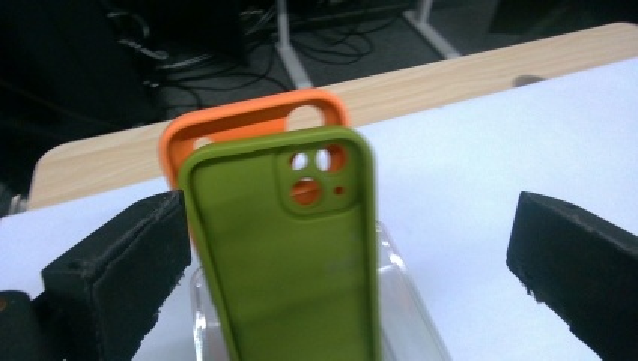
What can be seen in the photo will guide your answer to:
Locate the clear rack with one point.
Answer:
(407, 316)

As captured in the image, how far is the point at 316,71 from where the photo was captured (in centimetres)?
153.9

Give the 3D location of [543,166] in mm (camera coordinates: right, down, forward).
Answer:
(203, -13, 292)

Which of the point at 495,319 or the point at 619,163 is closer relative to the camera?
the point at 495,319

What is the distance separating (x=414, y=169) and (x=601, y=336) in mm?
232

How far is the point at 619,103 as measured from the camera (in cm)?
34.2

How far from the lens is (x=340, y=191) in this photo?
142 mm

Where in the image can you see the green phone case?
(291, 248)

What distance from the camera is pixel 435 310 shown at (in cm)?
21.9

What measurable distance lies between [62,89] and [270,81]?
30.56 inches

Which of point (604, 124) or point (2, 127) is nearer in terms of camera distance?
point (604, 124)

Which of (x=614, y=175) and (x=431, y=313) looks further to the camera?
(x=614, y=175)

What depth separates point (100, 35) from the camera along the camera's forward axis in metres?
0.980

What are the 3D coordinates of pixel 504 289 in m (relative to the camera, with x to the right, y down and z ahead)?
(0.130, 0.076, 0.226)

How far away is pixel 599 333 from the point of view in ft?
0.215

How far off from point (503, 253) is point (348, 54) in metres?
1.536

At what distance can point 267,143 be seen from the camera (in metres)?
0.127

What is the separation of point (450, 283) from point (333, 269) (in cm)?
11.8

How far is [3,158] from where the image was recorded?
94.5 cm

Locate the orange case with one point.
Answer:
(226,125)
